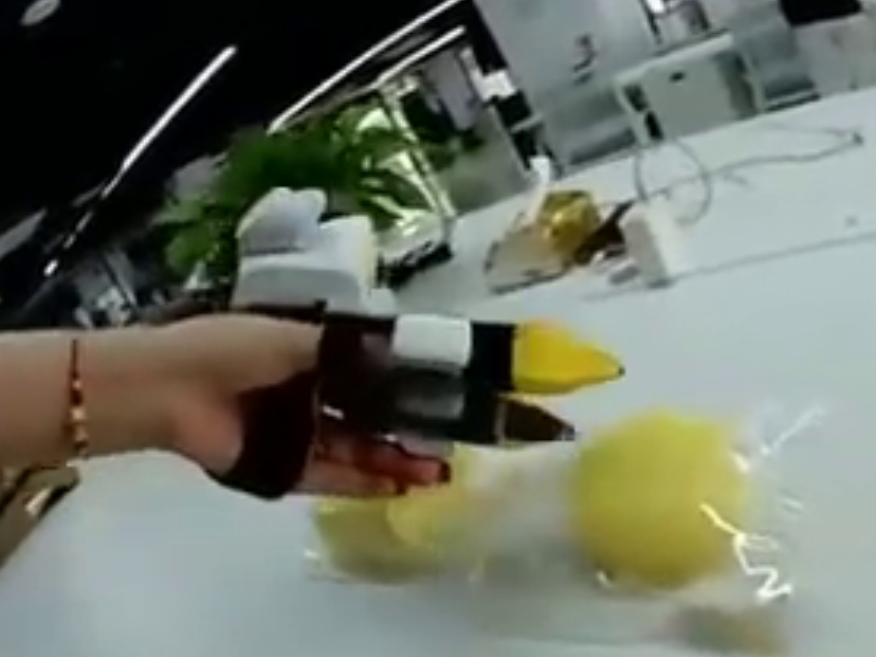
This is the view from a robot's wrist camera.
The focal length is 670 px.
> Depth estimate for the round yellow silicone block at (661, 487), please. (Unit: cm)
Close to 26.9 centimeters.
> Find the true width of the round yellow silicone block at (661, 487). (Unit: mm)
Around 78 millimeters, I'd say.
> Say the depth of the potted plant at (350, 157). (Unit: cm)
About 80.7 centimeters.
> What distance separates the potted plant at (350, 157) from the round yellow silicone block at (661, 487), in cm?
Just about 72.1 centimeters.
